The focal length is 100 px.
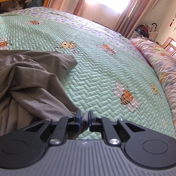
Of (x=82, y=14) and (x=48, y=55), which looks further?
(x=82, y=14)

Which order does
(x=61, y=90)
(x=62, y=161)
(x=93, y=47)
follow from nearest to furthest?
(x=62, y=161), (x=61, y=90), (x=93, y=47)

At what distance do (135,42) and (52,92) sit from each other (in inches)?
60.06

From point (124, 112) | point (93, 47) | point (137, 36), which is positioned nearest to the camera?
point (124, 112)

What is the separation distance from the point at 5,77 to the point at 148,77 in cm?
77.8

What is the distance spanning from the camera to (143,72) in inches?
25.62

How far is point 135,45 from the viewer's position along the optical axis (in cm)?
125.8

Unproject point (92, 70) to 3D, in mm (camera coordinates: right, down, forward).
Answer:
(18, -73, 408)

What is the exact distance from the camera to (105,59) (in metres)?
0.516

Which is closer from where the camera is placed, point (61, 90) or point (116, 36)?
point (61, 90)

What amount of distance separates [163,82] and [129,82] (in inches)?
17.38

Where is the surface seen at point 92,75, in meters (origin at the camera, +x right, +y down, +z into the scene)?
(0.016, -0.046, 0.378)

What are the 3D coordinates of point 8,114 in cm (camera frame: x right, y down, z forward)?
(-13.5, 4.5, 12.8)

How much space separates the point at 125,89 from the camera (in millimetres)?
415

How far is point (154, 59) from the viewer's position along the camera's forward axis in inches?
31.86

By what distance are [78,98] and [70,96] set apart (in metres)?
0.026

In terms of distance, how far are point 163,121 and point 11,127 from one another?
1.895 feet

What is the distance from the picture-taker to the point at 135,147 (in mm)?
48

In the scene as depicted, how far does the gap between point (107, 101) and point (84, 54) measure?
0.861ft

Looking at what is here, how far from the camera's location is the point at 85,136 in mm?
218

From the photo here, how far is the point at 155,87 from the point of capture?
0.580m

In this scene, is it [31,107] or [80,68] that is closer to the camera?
[31,107]

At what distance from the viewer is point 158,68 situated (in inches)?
29.32
